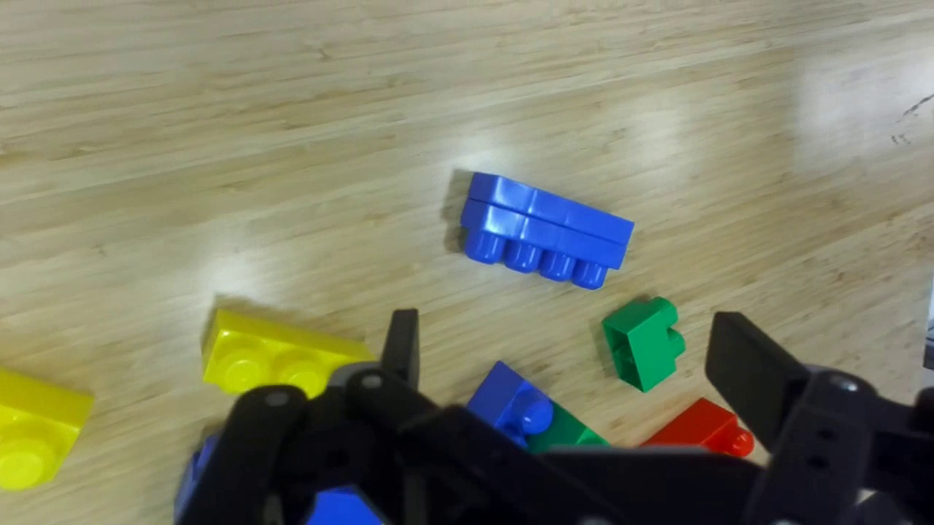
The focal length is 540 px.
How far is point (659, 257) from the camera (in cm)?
47.7
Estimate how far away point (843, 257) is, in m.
0.607
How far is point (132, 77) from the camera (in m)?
0.279
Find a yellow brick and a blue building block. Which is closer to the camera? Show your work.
Yellow brick: at (260, 352), depth ≈ 29.4 cm
Blue building block: at (507, 403), depth ≈ 38.9 cm
Compare the depths: 29.4 < 38.9
Answer: yellow brick
